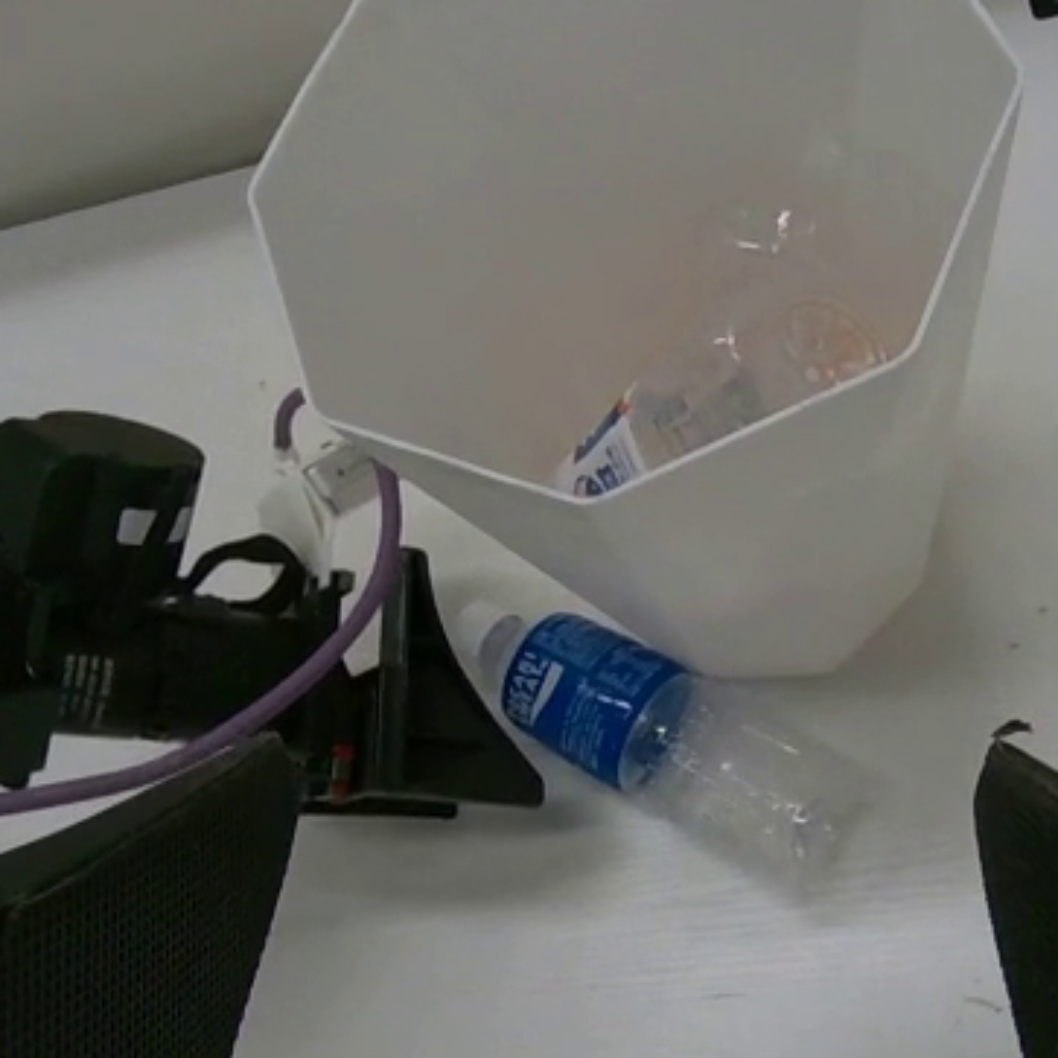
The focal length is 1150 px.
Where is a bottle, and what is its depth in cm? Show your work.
Position in the image: (674, 738)
Edge pixels: (459, 624), (850, 833)
Span in pixels = √((850 − 459)² + (833 − 624)²) = 443 px
Physical span ≈ 22.9 cm
Depth = focal length × physical span / span in pixels = 1150 × 22.9 / 443 = 59.4 cm
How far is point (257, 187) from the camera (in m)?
0.34
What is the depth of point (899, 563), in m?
0.46
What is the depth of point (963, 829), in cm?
51.5
